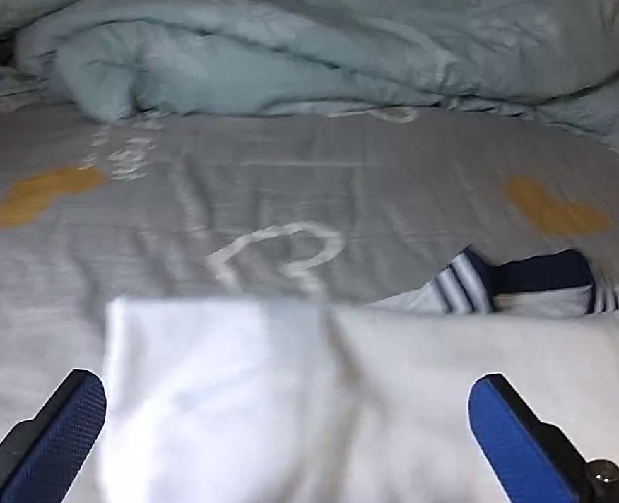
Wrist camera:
[request] Point to a crumpled light-blue duvet, then give the depth in mm.
[reply] x=321, y=18, 541 millimetres
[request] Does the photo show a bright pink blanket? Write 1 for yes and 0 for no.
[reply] 0
[request] Is the distance from the camera to the point at x=118, y=12 greater than the distance to the point at x=476, y=325? Write 1 for yes and 0 for no.
[reply] 1
[request] Is the camera closer to the point at x=515, y=350 than to the point at x=160, y=138? Write 1 for yes and 0 for no.
[reply] 1
